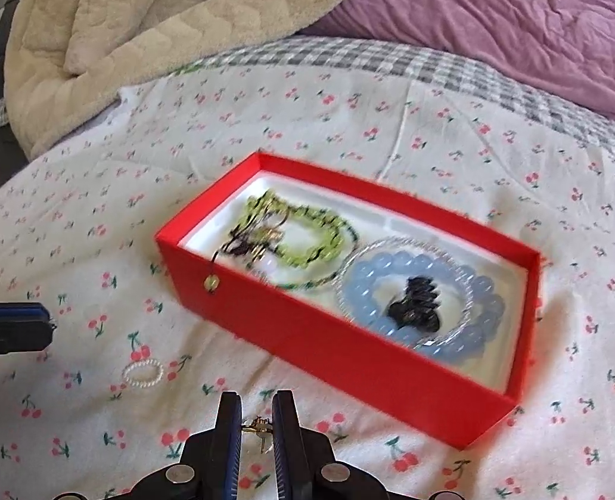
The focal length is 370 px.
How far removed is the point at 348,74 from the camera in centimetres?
35.7

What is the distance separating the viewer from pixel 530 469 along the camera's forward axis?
12.6 centimetres

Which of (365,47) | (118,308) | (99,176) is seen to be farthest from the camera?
(365,47)

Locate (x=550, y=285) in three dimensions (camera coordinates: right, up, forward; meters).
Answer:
(0.161, -0.015, 0.203)

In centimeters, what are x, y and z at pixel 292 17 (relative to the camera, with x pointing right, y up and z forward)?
(-1.0, 37.3, 50.1)

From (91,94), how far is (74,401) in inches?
20.26

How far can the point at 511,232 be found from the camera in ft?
0.785

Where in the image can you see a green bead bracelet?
[304,239]

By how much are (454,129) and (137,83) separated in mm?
435

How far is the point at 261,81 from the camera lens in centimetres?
38.3

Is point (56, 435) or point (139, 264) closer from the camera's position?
point (56, 435)

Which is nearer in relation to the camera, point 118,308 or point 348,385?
point 348,385

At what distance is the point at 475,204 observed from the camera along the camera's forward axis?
26.7 cm

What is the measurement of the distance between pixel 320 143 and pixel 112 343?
0.243 m

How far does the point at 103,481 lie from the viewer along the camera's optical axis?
13.1 cm

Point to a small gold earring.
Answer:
(257, 429)

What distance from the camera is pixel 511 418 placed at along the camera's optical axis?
147 mm

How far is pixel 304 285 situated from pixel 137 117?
15.80 inches

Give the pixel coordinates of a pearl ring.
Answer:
[143, 373]

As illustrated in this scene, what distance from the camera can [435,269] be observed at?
174 mm

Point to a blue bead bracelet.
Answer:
[365, 289]

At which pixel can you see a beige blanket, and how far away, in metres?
(149,3), 0.564 metres

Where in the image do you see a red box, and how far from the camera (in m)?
(351, 360), 0.147 m
